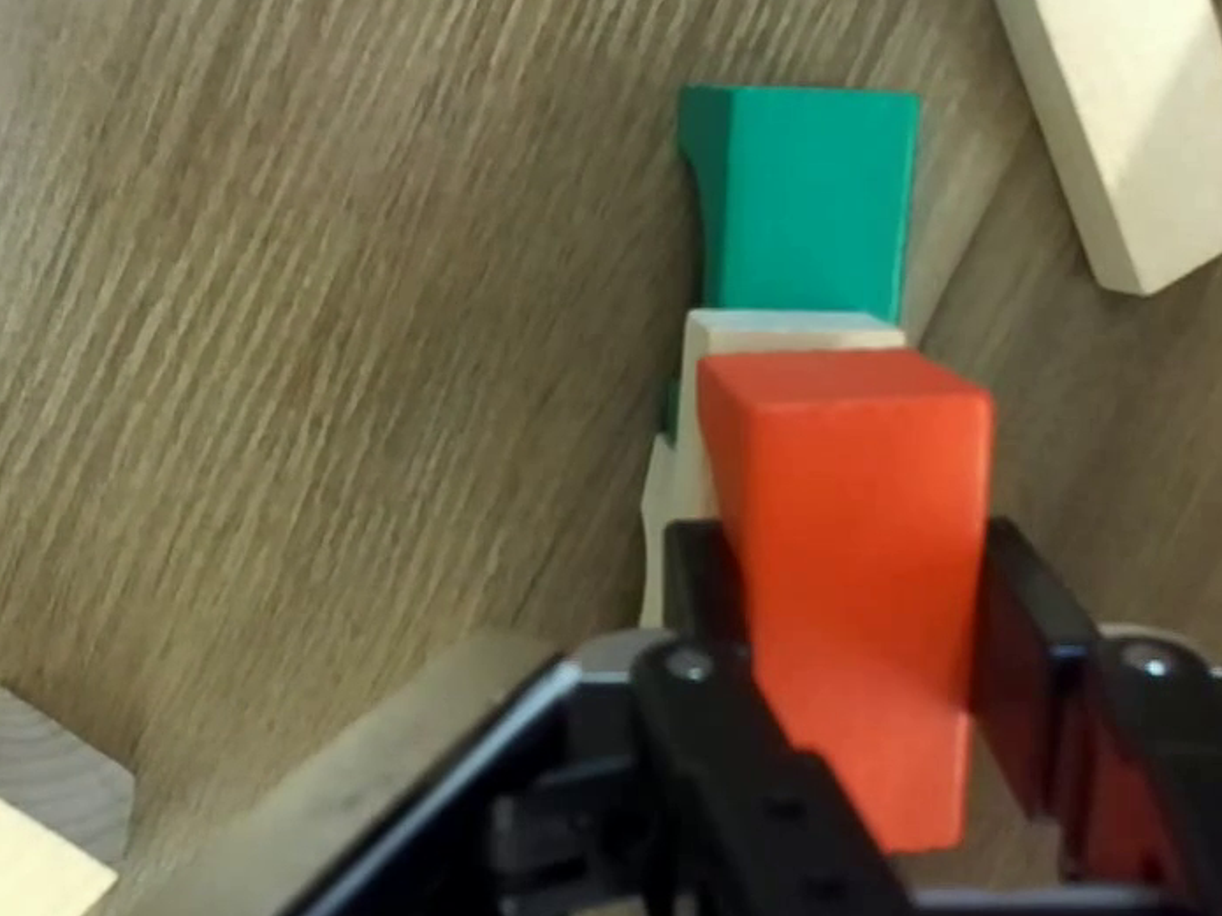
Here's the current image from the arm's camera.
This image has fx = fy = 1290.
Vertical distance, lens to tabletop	0.214 m
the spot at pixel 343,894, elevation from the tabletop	0.131 m
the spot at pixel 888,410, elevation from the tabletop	0.076 m
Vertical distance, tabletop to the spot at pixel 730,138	0.029 m
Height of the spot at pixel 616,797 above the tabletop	0.108 m
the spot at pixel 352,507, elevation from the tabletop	0.000 m
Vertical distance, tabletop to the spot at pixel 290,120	0.000 m
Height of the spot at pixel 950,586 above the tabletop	0.079 m
